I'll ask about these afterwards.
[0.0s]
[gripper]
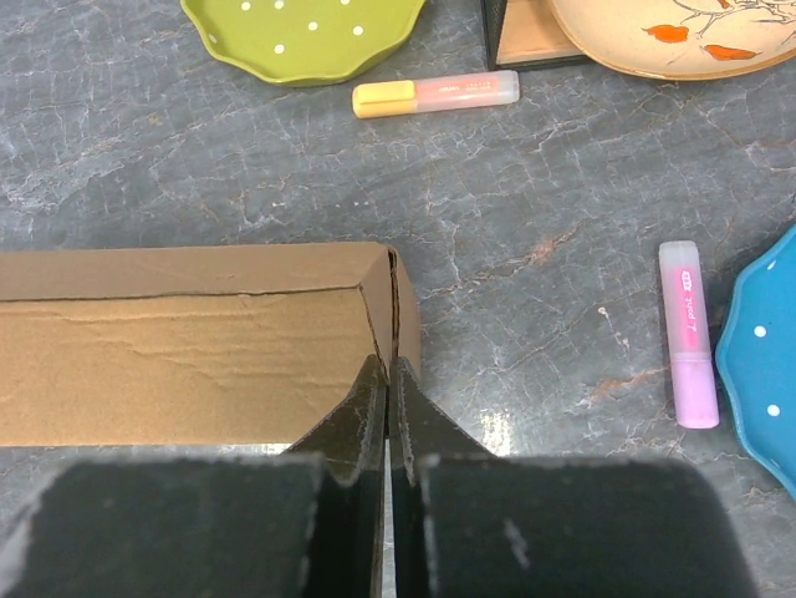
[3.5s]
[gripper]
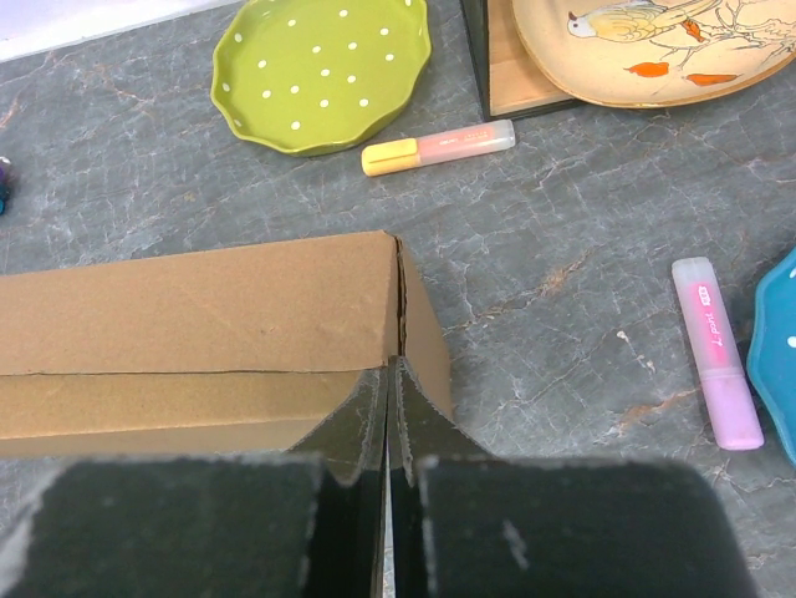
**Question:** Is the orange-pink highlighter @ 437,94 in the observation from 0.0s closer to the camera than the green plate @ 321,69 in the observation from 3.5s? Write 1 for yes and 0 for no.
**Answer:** 1

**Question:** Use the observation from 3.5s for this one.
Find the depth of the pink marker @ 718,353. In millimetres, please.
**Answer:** Approx. 287 mm.

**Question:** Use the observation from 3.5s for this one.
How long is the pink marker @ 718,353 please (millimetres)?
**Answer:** Approx. 118 mm.

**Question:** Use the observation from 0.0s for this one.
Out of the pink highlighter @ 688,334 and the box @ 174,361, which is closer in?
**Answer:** The box.

